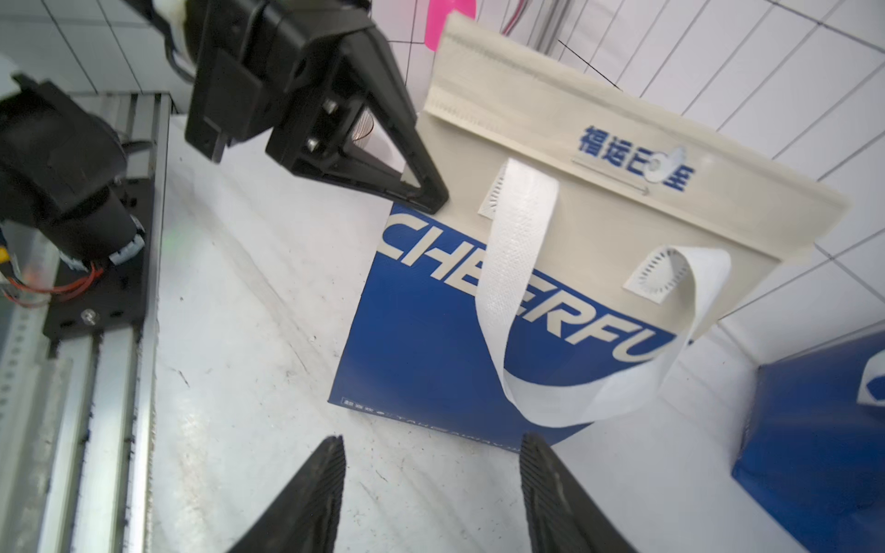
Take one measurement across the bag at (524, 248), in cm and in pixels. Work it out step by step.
Physical size ~ 19.7 cm
Edges: (393, 207), (726, 312)
Size in pixels = sqrt((726 - 393)**2 + (312 - 207)**2) = 349 px
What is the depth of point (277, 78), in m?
0.111
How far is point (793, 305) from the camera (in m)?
0.423
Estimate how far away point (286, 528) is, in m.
0.062
